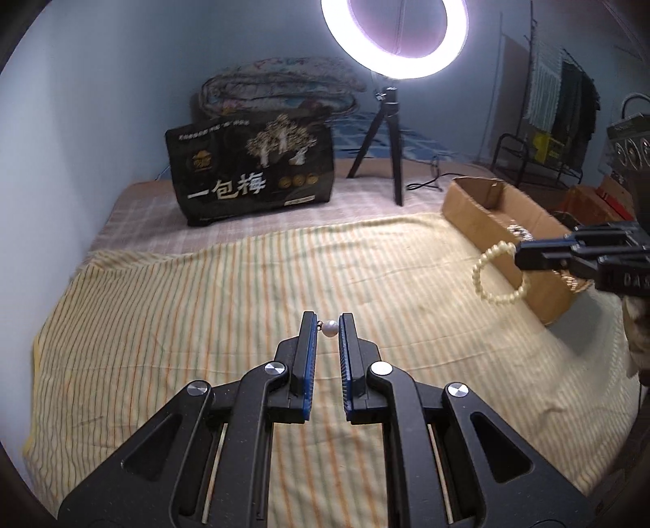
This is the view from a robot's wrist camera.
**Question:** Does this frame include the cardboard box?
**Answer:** yes

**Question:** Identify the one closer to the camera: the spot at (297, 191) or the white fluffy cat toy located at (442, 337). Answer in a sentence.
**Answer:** I don't see the white fluffy cat toy anywhere in the frame.

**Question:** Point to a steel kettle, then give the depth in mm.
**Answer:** I can't see the steel kettle here.

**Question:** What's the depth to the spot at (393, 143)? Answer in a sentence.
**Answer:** The estimated depth of the spot at (393, 143) from the camera is 378 mm.

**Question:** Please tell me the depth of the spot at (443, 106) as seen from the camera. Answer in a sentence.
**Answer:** From the viewpoint of this photo, the spot at (443, 106) is 1536 mm away.

